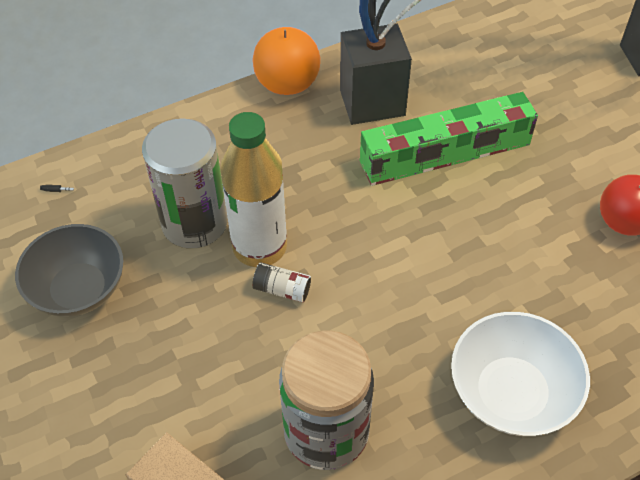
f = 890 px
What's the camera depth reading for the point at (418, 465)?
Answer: 74.7 cm
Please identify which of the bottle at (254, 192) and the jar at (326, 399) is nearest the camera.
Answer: the jar
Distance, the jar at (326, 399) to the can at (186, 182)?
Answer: 24.8 cm
